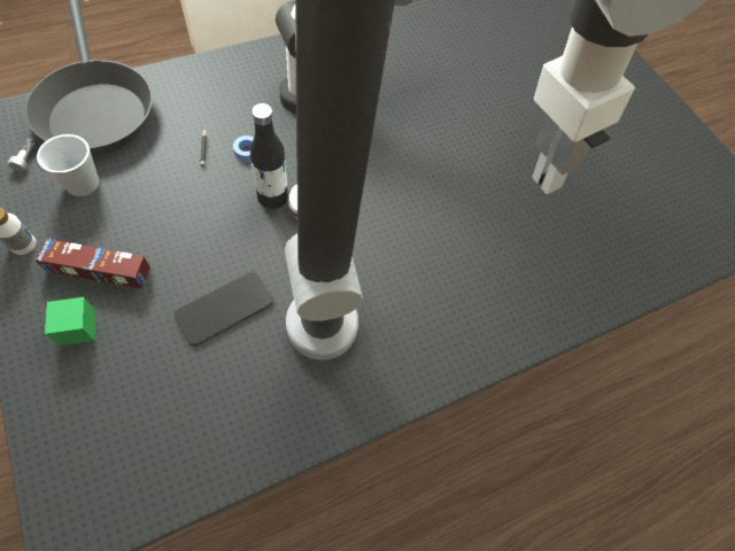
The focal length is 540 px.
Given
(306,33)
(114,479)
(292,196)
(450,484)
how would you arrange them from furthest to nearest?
1. (450,484)
2. (292,196)
3. (114,479)
4. (306,33)

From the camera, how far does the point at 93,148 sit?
103.3cm

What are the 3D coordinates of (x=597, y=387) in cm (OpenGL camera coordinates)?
(76.8, -37.3, -179.4)

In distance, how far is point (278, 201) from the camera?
1033mm

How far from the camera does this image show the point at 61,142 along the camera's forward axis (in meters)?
0.988

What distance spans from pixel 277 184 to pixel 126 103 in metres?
0.421

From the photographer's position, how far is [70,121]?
43.40 inches

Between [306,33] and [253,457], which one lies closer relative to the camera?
[306,33]

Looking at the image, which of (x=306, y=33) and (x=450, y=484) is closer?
(x=306, y=33)

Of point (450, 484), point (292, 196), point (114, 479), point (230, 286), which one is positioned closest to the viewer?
point (114, 479)

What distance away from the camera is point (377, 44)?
396 mm

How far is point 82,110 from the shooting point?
1117 mm

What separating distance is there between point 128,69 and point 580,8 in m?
0.982

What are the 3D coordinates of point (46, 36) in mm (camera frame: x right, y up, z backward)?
(-1390, 1037, -2330)

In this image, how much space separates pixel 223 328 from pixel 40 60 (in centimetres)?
201.8

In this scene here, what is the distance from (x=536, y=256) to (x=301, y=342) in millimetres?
490

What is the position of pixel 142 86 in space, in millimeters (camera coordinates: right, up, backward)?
(-470, 395, -1125)

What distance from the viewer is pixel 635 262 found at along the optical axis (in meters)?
1.061

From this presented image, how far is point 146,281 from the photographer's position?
3.137 feet

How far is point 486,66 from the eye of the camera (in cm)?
128.6

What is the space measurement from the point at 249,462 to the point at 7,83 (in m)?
2.155

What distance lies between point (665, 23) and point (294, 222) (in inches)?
28.50

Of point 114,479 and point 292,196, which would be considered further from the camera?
point 292,196
